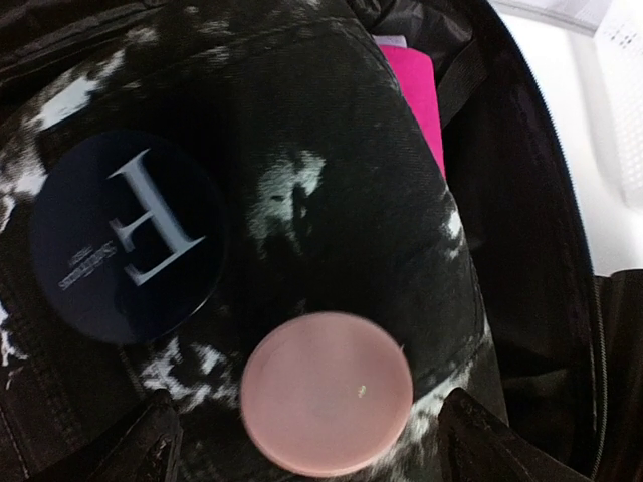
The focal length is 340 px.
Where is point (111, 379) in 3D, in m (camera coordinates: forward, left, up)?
(0.101, 0.072, -0.051)

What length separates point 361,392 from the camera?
0.10m

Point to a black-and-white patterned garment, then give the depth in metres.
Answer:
[331,131], 0.110 metres

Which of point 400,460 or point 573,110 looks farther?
point 573,110

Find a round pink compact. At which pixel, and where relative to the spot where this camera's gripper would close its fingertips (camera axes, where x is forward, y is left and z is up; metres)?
(327, 393), offset (0.003, -0.005, 0.005)

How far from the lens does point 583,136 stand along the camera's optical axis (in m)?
0.29

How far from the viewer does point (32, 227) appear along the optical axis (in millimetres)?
83

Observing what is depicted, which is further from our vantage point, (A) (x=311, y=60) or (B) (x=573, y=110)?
(B) (x=573, y=110)

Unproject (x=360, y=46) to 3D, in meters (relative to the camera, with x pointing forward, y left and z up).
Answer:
(0.108, -0.016, 0.066)

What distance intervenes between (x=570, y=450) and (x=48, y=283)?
0.26 m

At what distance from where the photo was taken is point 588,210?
0.28 meters

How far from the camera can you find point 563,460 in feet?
0.44

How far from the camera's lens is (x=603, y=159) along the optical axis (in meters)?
0.29

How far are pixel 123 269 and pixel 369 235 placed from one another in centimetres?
7.7

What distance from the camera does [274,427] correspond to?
0.09m

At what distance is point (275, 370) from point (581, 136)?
39.5 centimetres

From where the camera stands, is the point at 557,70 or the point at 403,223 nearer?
the point at 403,223

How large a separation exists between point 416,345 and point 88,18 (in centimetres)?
24.0

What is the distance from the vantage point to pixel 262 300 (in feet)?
0.38
